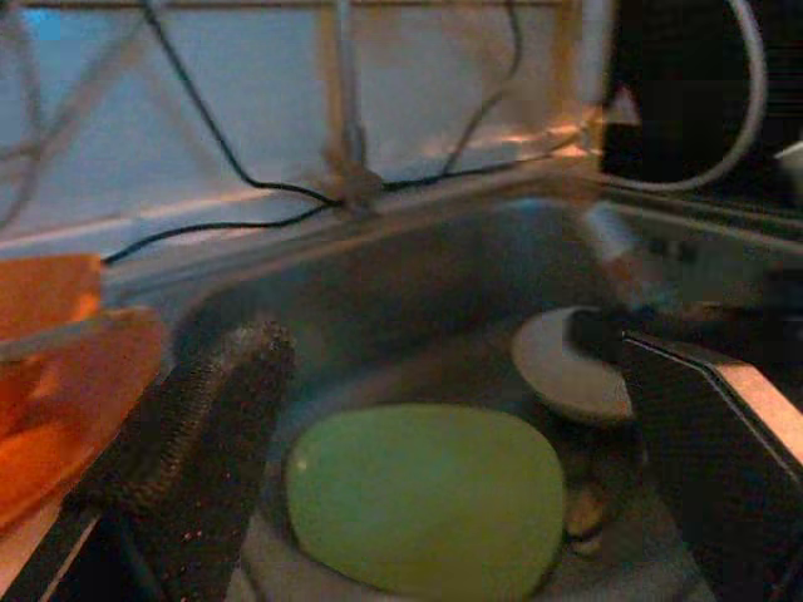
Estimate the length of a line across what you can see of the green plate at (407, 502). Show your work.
True size: about 22.8 cm
Edges: (285, 502), (563, 502)
Size in pixels = 563 - 285 = 278 px
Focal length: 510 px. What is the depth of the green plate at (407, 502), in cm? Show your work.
Distance from the camera = focal length * true size / size in pixels = 510 * 22.8 / 278 = 41.8 cm
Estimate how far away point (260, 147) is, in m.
0.498
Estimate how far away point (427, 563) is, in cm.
37.5
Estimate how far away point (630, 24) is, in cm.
53.9
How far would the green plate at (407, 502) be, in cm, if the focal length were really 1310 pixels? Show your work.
Distance from the camera = focal length * true size / size in pixels = 1310 * 22.8 / 278 = 107.4 cm
